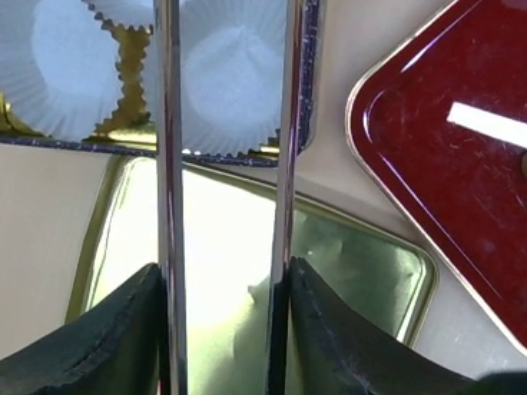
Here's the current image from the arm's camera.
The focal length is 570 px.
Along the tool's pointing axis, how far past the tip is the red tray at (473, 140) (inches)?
about 4.3 inches

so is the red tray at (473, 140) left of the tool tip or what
no

